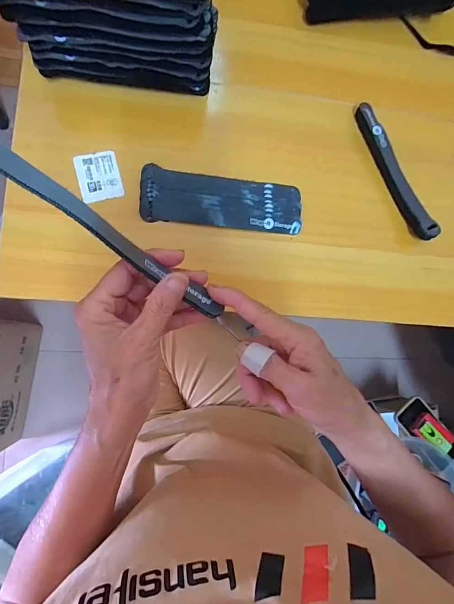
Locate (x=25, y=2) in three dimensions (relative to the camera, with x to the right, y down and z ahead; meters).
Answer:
(-0.196, -0.292, 0.329)

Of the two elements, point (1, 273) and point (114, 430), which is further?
point (1, 273)

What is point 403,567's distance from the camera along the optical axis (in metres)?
0.221

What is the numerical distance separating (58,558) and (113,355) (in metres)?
0.175

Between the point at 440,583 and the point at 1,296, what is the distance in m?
0.471

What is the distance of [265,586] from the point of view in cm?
19.7

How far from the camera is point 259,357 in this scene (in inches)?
9.84

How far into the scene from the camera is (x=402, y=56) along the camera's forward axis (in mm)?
491

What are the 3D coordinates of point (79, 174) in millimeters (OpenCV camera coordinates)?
(-177, -153, 407)

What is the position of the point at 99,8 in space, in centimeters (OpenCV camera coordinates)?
(-12.7, -29.3, 33.8)

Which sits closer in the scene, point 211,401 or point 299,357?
point 299,357

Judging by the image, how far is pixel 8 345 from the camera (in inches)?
26.82

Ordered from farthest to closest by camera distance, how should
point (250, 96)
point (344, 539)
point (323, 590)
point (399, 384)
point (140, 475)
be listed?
point (399, 384), point (250, 96), point (140, 475), point (344, 539), point (323, 590)

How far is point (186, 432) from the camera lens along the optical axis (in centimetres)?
37.3

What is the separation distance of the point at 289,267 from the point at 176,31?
11.20 inches

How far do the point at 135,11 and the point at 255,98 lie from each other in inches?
6.69

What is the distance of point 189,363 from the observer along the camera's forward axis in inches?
17.94

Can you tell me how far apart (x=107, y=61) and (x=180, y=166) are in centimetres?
13.6

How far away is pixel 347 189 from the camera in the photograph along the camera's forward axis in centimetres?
46.3

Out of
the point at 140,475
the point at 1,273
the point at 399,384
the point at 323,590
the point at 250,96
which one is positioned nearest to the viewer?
the point at 323,590

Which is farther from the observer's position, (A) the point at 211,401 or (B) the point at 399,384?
(B) the point at 399,384

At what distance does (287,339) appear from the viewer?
0.246 metres

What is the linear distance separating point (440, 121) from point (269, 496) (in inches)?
21.59
